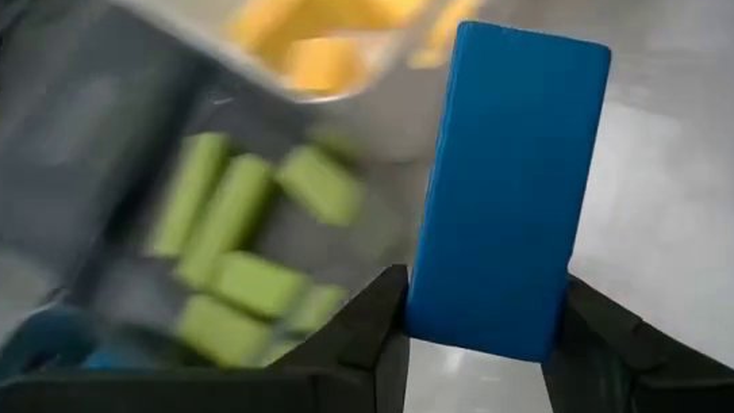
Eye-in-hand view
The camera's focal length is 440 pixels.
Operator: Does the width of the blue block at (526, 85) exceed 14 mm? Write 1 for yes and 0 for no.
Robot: 1
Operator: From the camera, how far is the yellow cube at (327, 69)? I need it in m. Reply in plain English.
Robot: Seen from the camera, the yellow cube at (327, 69) lies at a depth of 0.257 m.
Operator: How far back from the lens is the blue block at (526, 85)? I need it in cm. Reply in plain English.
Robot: From the viewpoint of this photo, the blue block at (526, 85) is 7.9 cm away.
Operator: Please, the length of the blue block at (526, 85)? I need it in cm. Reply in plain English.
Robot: From one end to the other, the blue block at (526, 85) is roughly 5.9 cm.
